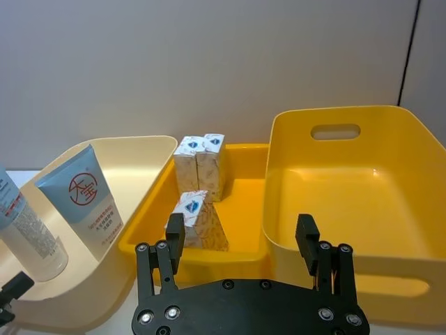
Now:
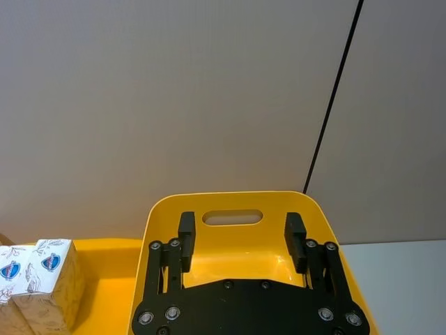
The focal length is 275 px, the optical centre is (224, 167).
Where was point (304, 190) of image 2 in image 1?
[396, 105]
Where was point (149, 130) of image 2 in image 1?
[278, 57]
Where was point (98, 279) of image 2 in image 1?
[233, 178]
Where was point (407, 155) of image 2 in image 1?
out of view
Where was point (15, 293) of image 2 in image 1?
[199, 152]
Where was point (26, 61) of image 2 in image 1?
[214, 15]
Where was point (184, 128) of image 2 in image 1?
[301, 52]
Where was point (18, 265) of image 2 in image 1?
[197, 143]
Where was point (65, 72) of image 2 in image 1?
[233, 20]
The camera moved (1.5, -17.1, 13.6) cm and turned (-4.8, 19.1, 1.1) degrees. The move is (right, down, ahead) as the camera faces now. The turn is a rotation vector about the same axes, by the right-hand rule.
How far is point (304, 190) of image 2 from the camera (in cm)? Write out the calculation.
Match in image 1: (396, 105)
Lens distortion: small
Without the rotation = (396, 105) rotated by (4.8, -19.1, -1.1) degrees = (288, 88)
Disparity in y = 88 - 190 = -102 px
Pixels from centre = 88 - 167 = -79 px
Depth = (focal length × move down - pixels from centre × move ahead) / disparity = (275 × (-17.1) - (-79) × 13.6) / (-102) = (-4702.5 - (-1074.4)) / (-102) = -3628.1 / (-102) = 35.6 cm
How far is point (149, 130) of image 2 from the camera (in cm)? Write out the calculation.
Match in image 1: (278, 57)
Lens distortion: small
Without the rotation = (278, 57) rotated by (4.8, -19.1, -1.1) degrees = (183, 30)
Disparity in y = 30 - 130 = -100 px
Pixels from centre = 30 - 167 = -137 px
Depth = (focal length × move down - pixels from centre × move ahead) / disparity = (275 × (-17.1) - (-137) × 13.6) / (-100) = (-4702.5 - (-1863.2)) / (-100) = -2839.3 / (-100) = 28.4 cm
